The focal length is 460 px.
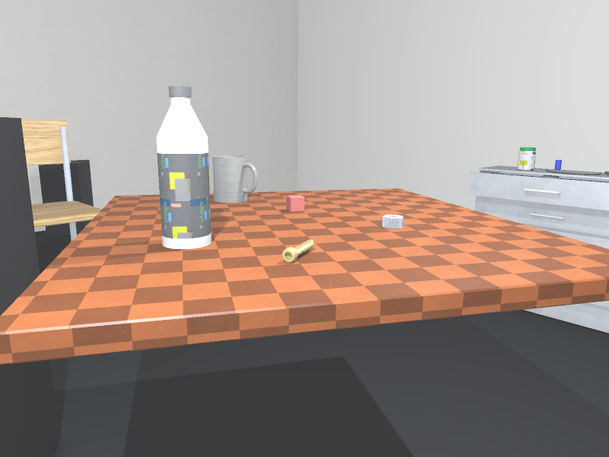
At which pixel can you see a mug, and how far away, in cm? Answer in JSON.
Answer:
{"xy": [231, 178], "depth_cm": 102.9}

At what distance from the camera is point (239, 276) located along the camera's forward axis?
1.740 feet

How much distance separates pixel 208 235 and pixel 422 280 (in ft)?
1.027

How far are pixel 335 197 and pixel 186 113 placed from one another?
0.564 m

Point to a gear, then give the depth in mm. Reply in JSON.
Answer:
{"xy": [392, 221], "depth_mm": 786}

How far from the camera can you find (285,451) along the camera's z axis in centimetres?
120.2

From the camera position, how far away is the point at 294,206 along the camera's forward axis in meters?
0.931

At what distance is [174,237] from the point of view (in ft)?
2.101

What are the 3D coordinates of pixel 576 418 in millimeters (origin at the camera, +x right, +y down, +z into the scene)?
(801, 559, 1350)

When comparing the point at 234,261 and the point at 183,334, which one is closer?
the point at 183,334

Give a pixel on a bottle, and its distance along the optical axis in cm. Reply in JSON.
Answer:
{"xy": [183, 175], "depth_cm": 62.2}

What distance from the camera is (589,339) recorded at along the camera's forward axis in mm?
1861

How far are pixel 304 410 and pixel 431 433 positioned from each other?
14.52 inches

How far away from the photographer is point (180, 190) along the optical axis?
0.625m

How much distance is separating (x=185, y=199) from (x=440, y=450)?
1001 mm

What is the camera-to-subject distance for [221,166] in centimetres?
102.4

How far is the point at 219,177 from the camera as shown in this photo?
103.1 centimetres

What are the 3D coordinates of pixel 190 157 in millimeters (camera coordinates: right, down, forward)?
(-154, -96, 620)

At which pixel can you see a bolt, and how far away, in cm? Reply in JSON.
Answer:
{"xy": [294, 252], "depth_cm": 57.8}

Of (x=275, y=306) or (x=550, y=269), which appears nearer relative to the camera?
(x=275, y=306)

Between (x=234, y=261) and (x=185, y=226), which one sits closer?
(x=234, y=261)
